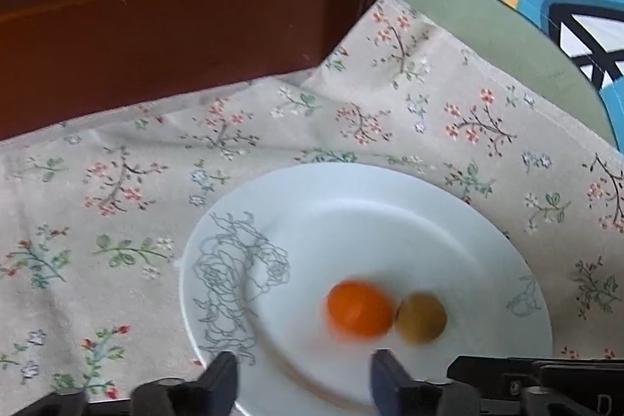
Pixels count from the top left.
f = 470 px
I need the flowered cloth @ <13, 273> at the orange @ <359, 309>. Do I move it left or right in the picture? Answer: Right.
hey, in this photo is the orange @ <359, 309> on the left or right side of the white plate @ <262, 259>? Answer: Right.
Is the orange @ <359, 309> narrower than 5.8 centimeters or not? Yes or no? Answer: Yes.
